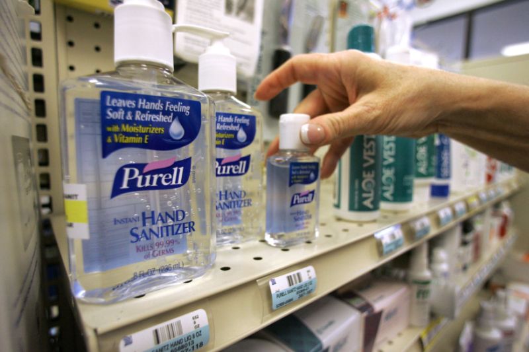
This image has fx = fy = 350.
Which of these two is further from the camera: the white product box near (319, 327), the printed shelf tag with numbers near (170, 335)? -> the white product box
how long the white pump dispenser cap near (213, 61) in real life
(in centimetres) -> ~5.5 cm
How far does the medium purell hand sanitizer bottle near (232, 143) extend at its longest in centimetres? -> ~16.8 cm
